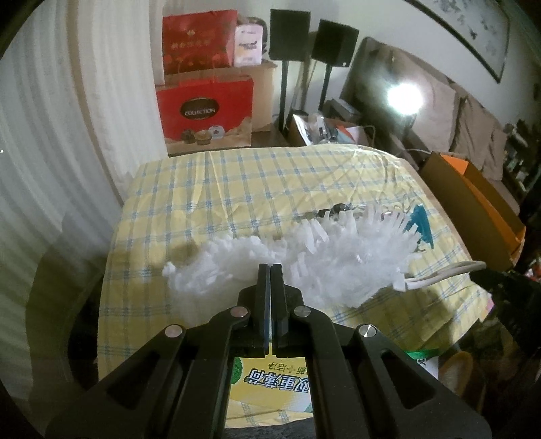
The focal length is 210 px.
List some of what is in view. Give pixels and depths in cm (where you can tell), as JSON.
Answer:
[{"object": "yellow checked tablecloth", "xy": [237, 182], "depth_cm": 31.1}, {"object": "white fluffy duster", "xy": [304, 263]}]

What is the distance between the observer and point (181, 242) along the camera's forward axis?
9.38 inches

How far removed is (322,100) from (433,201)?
76.9 cm

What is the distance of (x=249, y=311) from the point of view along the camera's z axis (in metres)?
0.078

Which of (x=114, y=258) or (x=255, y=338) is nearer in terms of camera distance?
(x=255, y=338)

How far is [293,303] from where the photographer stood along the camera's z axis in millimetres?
88

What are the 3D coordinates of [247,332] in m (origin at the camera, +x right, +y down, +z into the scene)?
(-0.008, 0.043, 0.069)

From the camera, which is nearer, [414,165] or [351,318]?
[351,318]

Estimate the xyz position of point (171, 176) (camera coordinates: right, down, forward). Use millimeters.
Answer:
(-157, -66, 308)

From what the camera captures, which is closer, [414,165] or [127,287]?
[127,287]

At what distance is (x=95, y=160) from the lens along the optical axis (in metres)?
0.248

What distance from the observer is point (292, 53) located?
59.8 cm

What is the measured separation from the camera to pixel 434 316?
0.187m

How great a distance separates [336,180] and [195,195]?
225 mm

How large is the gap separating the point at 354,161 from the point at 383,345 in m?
0.377

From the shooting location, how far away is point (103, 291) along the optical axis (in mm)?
184

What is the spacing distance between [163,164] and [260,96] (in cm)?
47.7

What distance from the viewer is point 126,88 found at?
0.884 ft
